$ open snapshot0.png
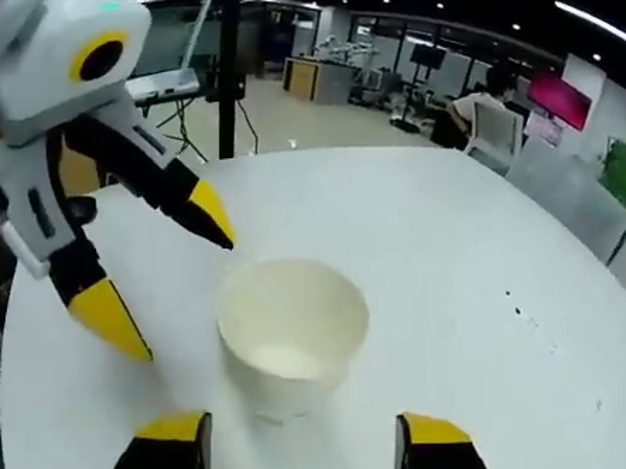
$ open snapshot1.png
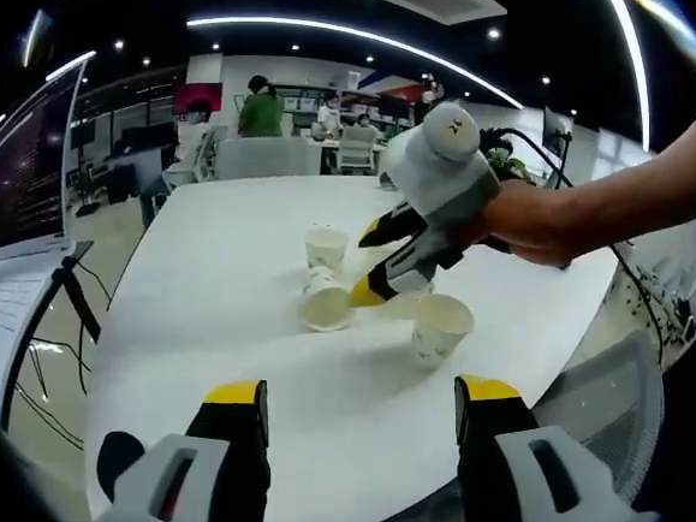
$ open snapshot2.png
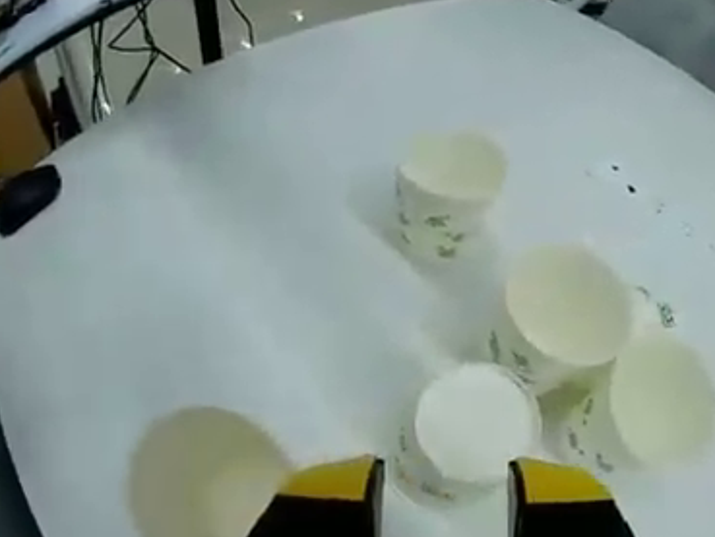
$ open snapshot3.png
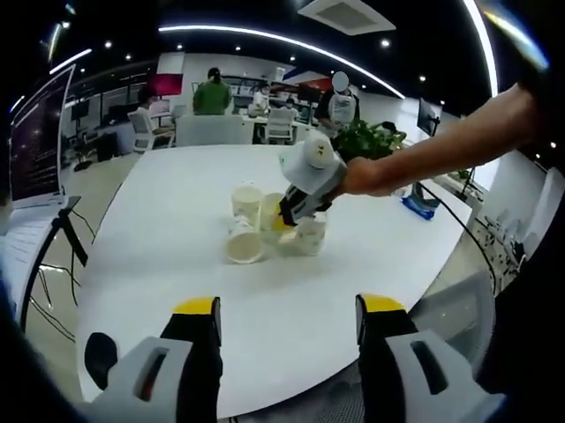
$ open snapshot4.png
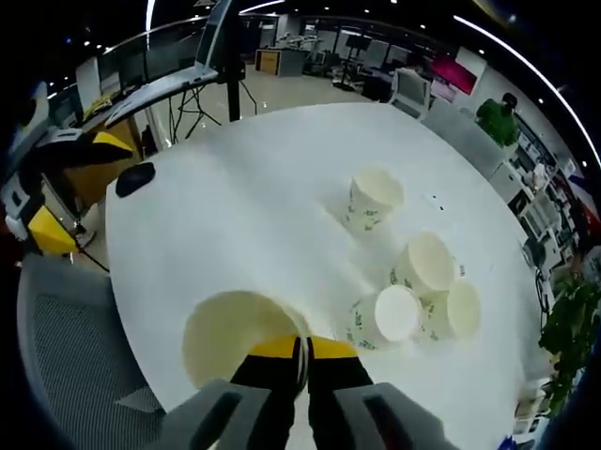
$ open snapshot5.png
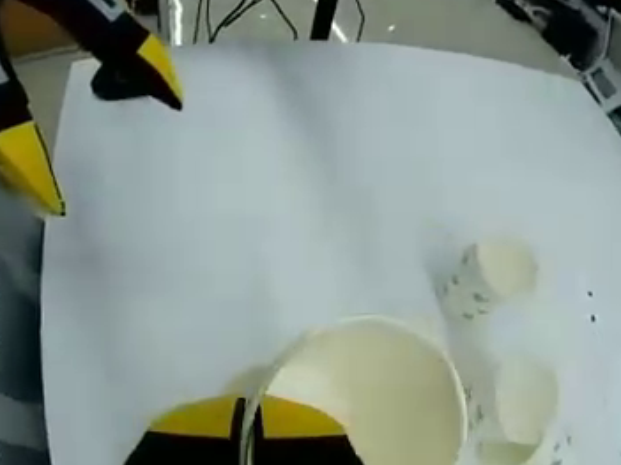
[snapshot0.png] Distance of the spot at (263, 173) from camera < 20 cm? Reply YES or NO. NO
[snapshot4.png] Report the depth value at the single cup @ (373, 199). 21.5 cm
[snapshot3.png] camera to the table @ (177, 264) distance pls 31.3 cm
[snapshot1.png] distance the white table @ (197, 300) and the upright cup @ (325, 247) 23.9 cm
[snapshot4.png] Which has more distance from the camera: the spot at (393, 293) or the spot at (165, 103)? The spot at (165, 103)
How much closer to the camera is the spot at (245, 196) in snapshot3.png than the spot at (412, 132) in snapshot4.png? 18.7 cm
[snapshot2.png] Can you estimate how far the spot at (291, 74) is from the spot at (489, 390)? 44.3 cm
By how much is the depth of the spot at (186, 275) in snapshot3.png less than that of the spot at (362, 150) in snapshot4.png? 12.8 cm
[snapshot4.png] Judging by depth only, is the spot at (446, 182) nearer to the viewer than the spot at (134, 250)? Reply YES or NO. NO
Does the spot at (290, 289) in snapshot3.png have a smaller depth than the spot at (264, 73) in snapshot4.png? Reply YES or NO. YES
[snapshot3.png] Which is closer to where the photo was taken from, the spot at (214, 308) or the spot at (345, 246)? The spot at (214, 308)
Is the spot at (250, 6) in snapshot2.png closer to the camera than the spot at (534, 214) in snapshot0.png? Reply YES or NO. NO
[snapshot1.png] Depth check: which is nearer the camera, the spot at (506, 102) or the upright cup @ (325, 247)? The upright cup @ (325, 247)
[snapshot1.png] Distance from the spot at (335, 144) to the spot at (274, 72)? 227.9 cm
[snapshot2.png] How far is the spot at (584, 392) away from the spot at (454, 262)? 13.9 cm
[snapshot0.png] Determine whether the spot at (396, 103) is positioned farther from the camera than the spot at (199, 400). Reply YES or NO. YES
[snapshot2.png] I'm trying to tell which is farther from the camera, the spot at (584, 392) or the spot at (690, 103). The spot at (690, 103)
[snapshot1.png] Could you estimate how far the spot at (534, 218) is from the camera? 14.5 cm
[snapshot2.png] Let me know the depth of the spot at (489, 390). 16.0 cm
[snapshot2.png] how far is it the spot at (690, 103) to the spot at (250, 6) 279.8 cm
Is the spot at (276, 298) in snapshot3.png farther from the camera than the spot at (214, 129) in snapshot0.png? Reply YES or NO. NO
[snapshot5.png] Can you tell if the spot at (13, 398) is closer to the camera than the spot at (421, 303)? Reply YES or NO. YES
